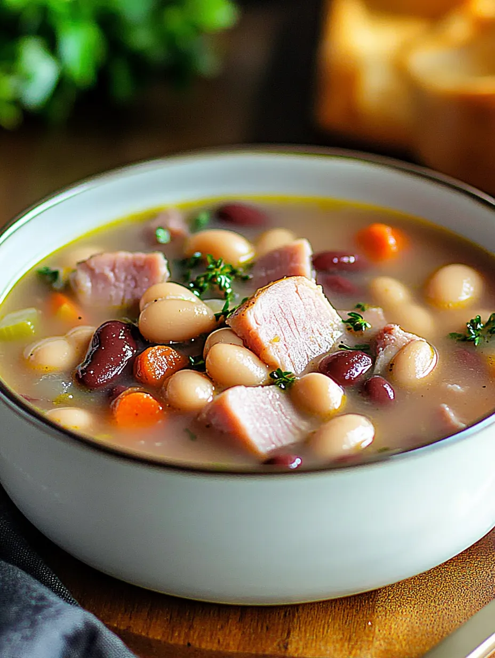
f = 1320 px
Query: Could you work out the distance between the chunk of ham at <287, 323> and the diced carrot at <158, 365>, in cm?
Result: Approx. 2.8 cm.
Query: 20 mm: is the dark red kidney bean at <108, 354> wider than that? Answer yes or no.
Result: No.
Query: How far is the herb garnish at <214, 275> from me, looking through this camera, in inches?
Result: Approx. 11.9 in.
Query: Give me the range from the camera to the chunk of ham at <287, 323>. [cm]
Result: Approx. 27.6 cm.
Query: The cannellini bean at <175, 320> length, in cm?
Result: Approx. 1.6 cm.
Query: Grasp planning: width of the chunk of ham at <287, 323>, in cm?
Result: Approx. 2.4 cm.
